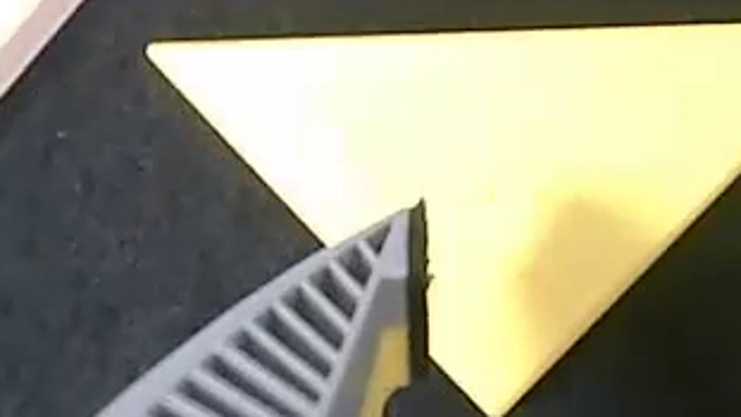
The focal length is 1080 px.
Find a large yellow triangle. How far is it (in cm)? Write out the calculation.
Pixel: (561, 153)
Edge pixels: (515, 30), (527, 390)
Apparent span = sqrt((527 - 515)**2 + (390 - 30)**2) = 360 px
Real span ~ 4.7 cm
Depth = focal length * real span / apparent span = 1080 * 4.7 / 360 = 14.1 cm
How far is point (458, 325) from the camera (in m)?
0.141
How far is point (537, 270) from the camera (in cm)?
14.0
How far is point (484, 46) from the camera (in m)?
0.145
